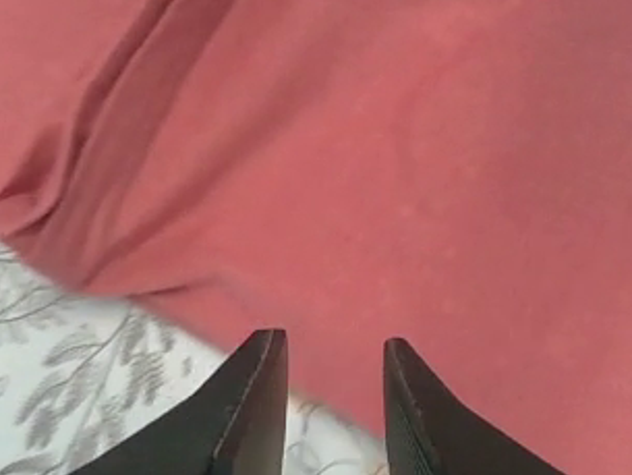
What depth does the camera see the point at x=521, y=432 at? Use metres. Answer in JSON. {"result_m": 0.220}
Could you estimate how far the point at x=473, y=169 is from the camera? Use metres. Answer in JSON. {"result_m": 0.237}
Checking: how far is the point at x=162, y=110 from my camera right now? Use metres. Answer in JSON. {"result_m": 0.240}
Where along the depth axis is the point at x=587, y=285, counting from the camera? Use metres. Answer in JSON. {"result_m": 0.225}
